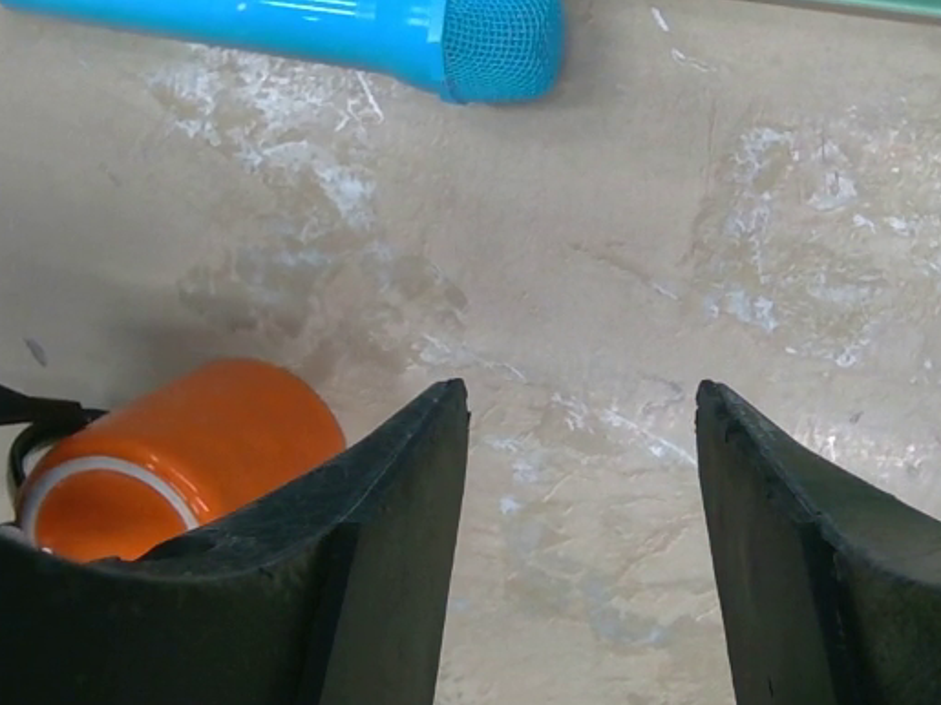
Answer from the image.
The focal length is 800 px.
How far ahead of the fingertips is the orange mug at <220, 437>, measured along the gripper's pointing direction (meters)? 0.07 m
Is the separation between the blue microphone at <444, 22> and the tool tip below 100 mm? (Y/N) N
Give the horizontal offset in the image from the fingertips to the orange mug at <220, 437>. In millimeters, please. Left by 127 mm
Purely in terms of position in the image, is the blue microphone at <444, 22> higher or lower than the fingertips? Higher
